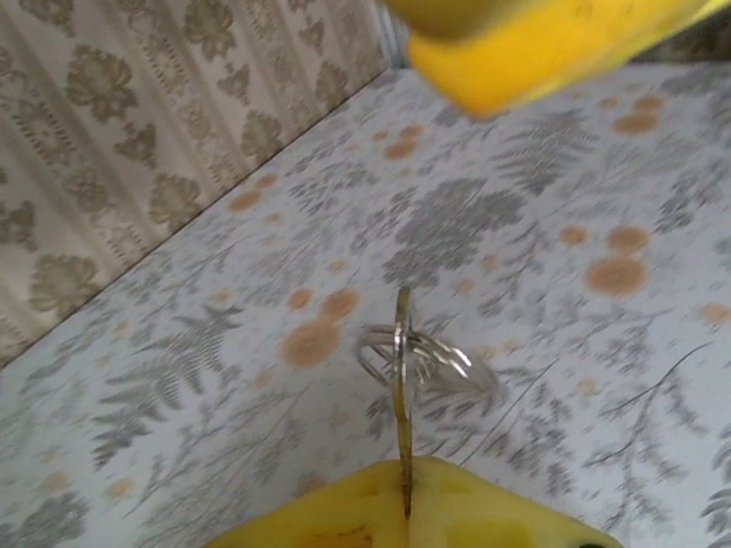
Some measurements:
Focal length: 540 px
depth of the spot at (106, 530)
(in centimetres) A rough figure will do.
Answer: 33 centimetres
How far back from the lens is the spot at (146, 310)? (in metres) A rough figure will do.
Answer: 0.50 metres
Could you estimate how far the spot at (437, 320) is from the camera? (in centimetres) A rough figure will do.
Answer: 38 centimetres
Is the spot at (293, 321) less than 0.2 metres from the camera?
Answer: no
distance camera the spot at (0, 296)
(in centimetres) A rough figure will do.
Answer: 50 centimetres
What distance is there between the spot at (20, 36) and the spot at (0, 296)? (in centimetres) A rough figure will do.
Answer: 22 centimetres
